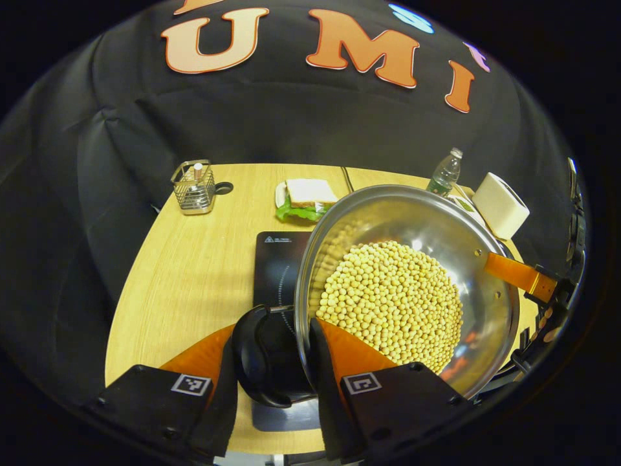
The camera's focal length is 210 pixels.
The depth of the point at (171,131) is 47.8cm.
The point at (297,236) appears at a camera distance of 33.6cm.
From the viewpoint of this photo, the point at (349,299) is 17.9cm away.
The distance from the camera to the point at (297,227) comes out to 41.1cm.
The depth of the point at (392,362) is 7.6cm.
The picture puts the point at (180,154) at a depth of 55.7cm.
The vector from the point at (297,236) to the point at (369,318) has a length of 20.1cm.
